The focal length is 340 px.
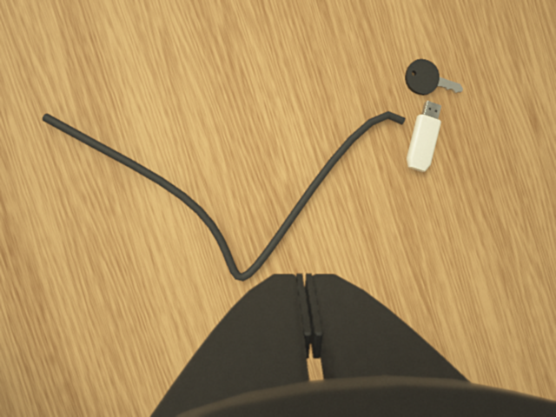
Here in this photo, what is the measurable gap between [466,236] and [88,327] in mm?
279

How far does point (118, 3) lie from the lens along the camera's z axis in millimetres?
227

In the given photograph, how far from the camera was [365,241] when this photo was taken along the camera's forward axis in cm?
25.0

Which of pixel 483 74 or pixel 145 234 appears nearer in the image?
pixel 145 234

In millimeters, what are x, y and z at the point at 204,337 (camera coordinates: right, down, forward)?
(-50, 88, 231)

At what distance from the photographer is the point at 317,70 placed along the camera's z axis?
0.25 m

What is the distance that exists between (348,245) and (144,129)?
0.16 m

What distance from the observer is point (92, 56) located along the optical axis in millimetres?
224

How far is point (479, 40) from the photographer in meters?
0.27

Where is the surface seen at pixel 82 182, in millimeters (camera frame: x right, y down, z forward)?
(-127, -17, 221)

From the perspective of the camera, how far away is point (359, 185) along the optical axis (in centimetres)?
25.0

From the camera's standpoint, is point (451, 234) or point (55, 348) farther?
point (451, 234)

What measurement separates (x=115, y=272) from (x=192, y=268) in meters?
0.05

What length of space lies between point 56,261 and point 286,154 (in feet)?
0.55

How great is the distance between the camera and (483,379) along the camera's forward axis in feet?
0.86

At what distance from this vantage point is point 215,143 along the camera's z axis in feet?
0.77

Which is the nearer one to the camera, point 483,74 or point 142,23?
point 142,23
